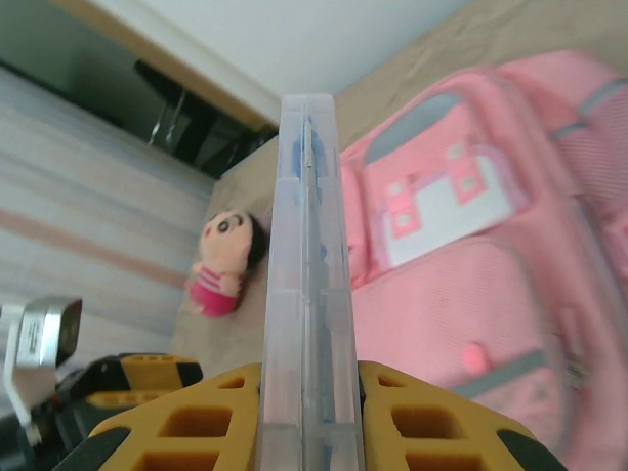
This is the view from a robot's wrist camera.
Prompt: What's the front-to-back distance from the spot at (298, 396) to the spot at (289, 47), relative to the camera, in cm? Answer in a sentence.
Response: The front-to-back separation from the spot at (298, 396) back to the spot at (289, 47) is 63.0cm.

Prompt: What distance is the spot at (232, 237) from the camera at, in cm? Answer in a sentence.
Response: The camera depth at the spot at (232, 237) is 60.9cm.

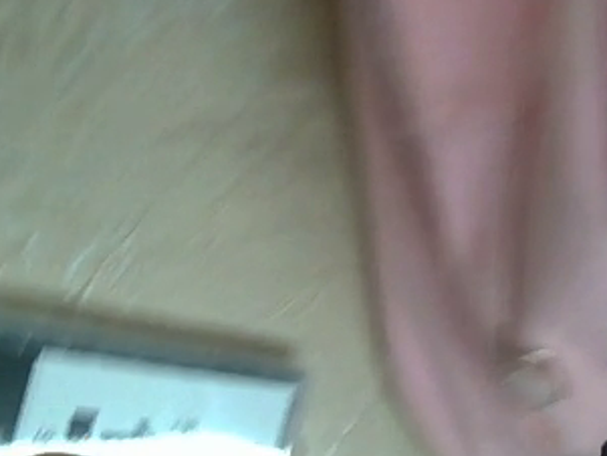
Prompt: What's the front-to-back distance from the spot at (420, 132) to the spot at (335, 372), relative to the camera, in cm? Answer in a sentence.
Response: The front-to-back separation from the spot at (420, 132) back to the spot at (335, 372) is 3.7cm.

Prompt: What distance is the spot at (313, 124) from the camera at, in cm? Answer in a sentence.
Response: The camera depth at the spot at (313, 124) is 20.8cm.

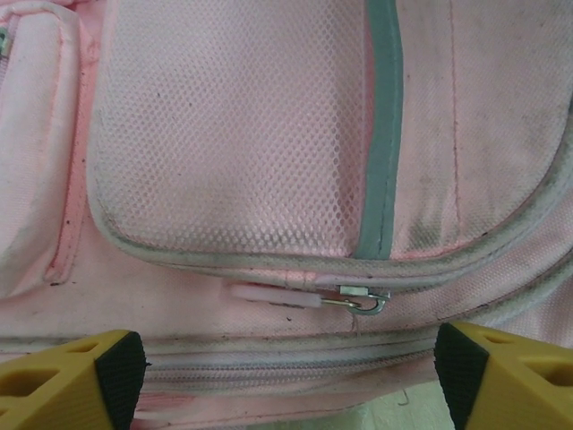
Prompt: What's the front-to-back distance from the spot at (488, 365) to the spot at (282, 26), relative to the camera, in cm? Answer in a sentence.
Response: The front-to-back separation from the spot at (488, 365) back to the spot at (282, 26) is 3.7cm.

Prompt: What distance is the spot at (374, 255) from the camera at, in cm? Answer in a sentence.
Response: The camera depth at the spot at (374, 255) is 9.0cm.

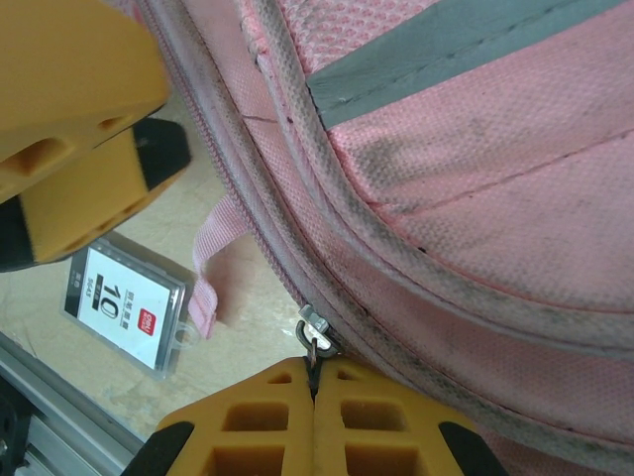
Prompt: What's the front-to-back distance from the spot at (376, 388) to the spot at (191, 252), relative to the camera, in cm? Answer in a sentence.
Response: The front-to-back separation from the spot at (376, 388) back to the spot at (191, 252) is 12.4cm.

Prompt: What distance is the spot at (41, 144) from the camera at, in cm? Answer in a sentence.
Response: The camera depth at the spot at (41, 144) is 7.3cm.

